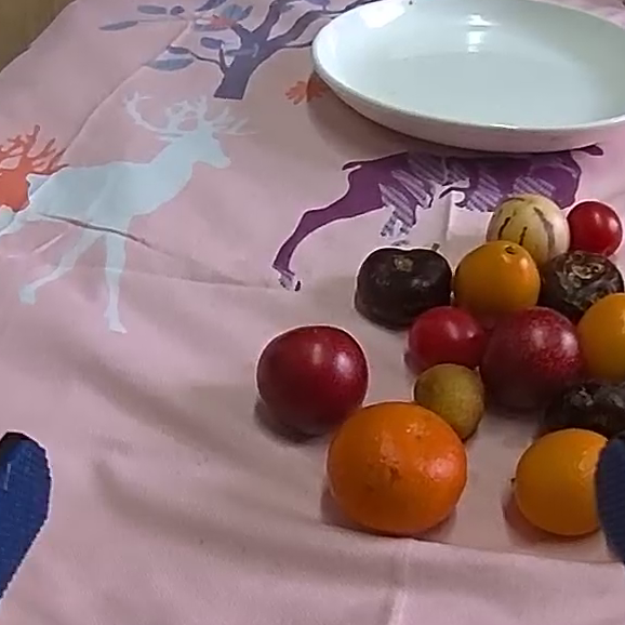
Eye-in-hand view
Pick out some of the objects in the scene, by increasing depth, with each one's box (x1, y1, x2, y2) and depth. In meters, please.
1. orange fruit: [514, 429, 607, 538]; 0.192 m
2. orange fruit: [327, 402, 467, 536]; 0.195 m
3. red cherry tomato: [408, 306, 487, 371]; 0.254 m
4. orange fruit: [454, 240, 541, 319]; 0.267 m
5. dark brown water chestnut: [540, 251, 625, 322]; 0.276 m
6. dark brown water chestnut: [355, 248, 453, 329]; 0.282 m
7. pale yellow round fruit: [487, 194, 570, 266]; 0.296 m
8. red cherry tomato: [568, 200, 623, 256]; 0.304 m

